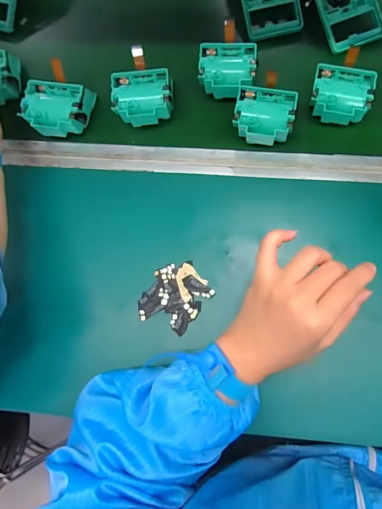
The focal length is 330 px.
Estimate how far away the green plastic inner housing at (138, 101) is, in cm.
42.9
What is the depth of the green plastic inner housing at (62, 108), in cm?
43.0
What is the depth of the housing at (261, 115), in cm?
41.7
